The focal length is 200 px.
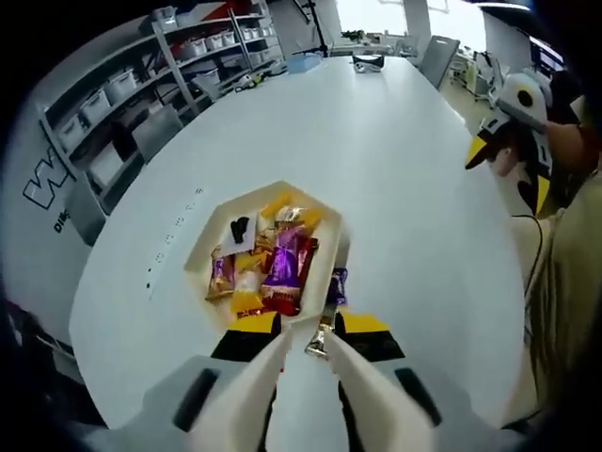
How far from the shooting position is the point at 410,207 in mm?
244

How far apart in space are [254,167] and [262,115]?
0.970 feet

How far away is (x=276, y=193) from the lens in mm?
281

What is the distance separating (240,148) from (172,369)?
18.82 inches

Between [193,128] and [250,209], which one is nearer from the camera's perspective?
[250,209]

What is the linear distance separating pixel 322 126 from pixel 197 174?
1.066ft

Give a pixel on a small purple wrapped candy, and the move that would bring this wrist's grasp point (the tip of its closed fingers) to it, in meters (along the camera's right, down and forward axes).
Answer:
(337, 285), offset (0.036, 0.012, 0.076)

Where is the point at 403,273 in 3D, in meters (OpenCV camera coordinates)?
(0.110, 0.053, 0.198)

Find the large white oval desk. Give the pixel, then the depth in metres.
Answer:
[377, 152], 0.325 metres

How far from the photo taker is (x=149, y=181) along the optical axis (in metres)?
0.530

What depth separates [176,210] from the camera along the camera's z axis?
367mm

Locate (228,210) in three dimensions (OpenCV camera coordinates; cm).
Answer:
(-11.6, -2.3, 28.5)

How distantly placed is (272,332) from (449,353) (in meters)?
0.189

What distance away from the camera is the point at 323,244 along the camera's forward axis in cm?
23.5

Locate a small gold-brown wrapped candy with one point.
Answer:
[319, 339]

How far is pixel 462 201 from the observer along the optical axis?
0.227 metres

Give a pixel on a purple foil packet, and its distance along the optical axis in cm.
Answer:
(282, 264), 20.0 cm

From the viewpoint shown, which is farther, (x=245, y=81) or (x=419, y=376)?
(x=245, y=81)

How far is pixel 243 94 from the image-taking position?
85.9cm

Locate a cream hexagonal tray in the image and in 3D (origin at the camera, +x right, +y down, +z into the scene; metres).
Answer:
(218,219), at (-0.130, -0.009, 0.280)

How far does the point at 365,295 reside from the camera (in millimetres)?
196

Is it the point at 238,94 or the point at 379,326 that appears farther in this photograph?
the point at 238,94
